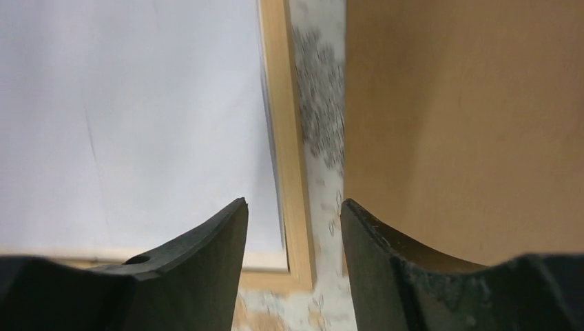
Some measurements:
> Follow the gripper's pointing line: does it get within 5 cm of the brown board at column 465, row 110? (yes/no)
No.
> In this picture, the plain white sheet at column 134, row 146 is left of the gripper or right?
left
> How much further along its pointing direction must the tool tip go to reach the level of the plain white sheet?
8.9 cm ahead.
> Distance from the jaw tips to the brown board along the approach axis?
6.0 cm in the pointing direction.
